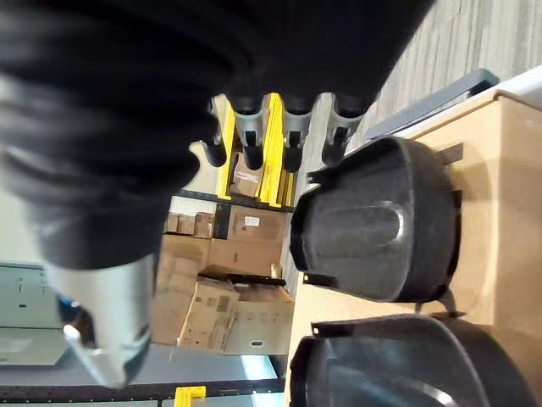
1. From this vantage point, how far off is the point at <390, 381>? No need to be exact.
229 mm
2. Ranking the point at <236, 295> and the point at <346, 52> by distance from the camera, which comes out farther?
The point at <236, 295>
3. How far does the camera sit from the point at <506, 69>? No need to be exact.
651 mm
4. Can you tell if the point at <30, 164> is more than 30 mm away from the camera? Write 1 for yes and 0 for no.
1
